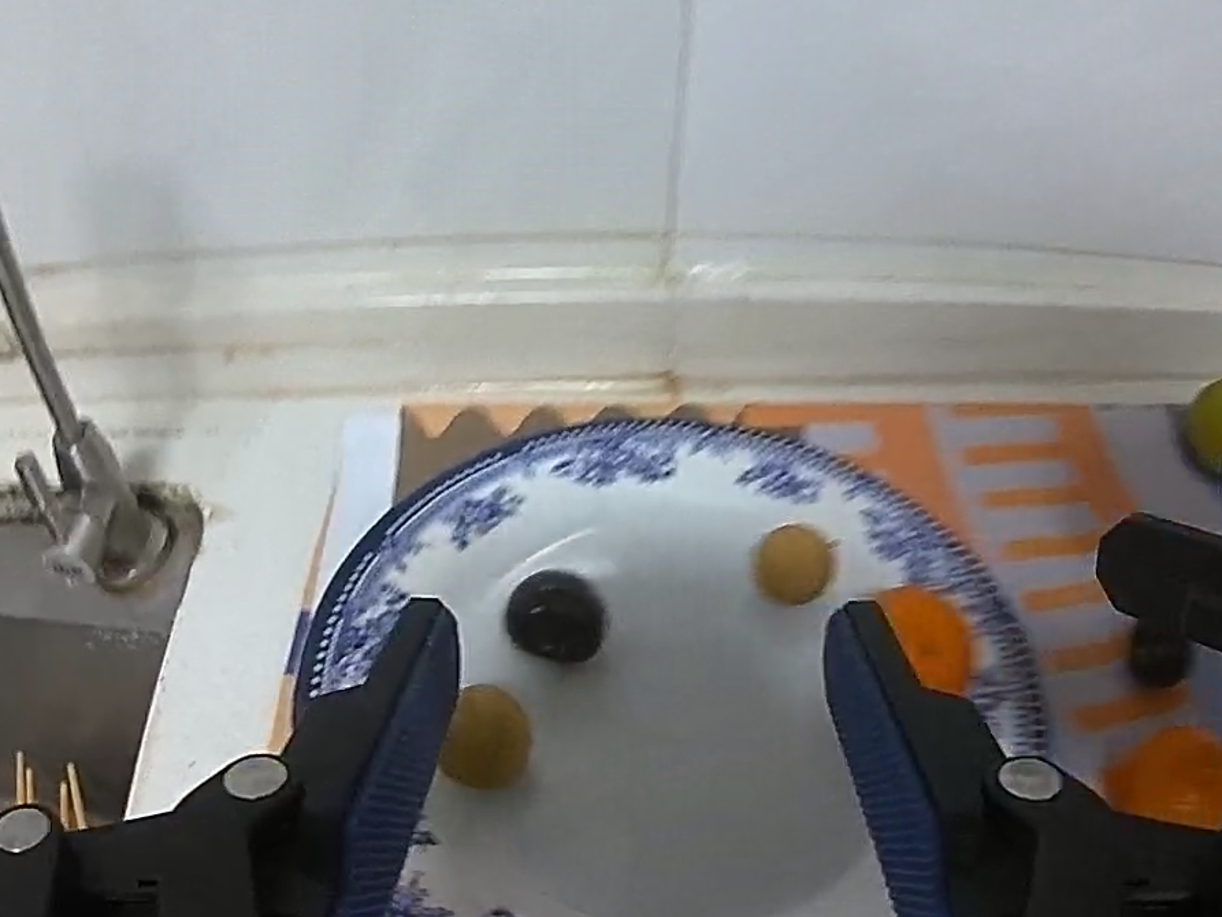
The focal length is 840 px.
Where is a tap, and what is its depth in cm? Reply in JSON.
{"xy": [107, 539], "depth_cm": 26.2}
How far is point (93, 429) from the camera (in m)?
0.252
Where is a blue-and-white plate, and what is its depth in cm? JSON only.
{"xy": [678, 891], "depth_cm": 19.0}
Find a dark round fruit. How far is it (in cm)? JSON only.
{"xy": [556, 613], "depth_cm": 23.3}
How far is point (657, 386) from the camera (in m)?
0.353
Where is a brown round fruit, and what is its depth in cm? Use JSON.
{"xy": [487, 738], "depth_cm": 20.2}
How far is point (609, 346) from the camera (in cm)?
34.1
